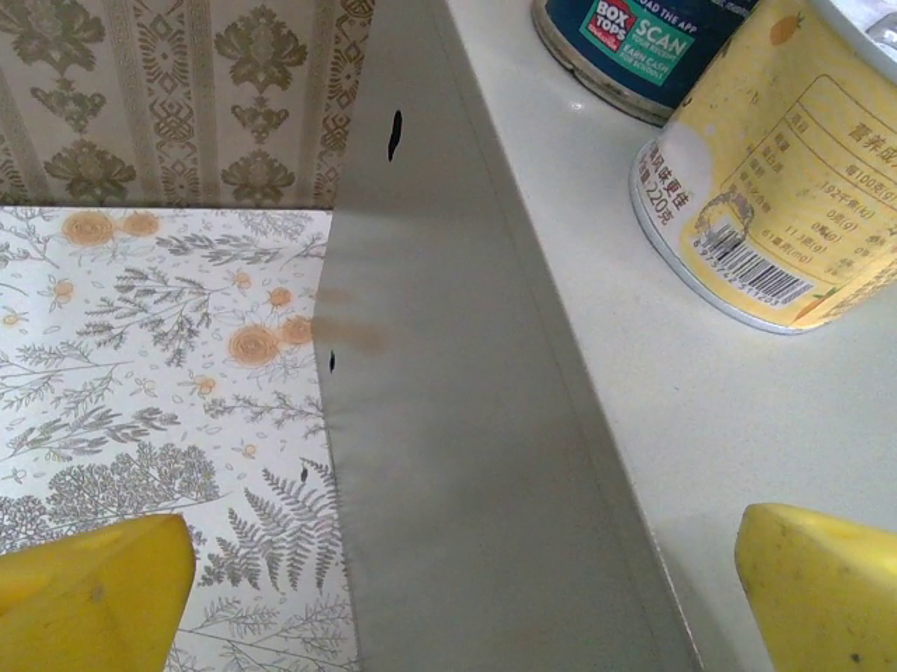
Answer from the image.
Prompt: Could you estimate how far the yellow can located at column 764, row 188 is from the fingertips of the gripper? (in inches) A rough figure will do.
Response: 4 inches.

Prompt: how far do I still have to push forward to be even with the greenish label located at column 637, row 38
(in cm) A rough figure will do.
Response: 11 centimeters.

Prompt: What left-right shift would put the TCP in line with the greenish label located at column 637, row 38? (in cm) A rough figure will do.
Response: 5 centimeters to the right.

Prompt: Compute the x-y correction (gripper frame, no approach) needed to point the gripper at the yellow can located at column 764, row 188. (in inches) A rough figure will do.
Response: 3 inches to the right, then 2 inches up.

